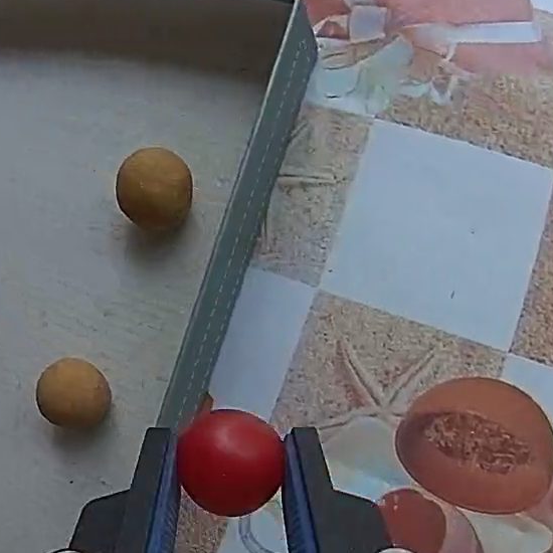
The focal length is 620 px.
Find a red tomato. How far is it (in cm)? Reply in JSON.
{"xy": [228, 452], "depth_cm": 11.0}
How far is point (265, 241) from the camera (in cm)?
20.9
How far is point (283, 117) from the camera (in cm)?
19.4
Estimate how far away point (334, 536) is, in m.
0.09
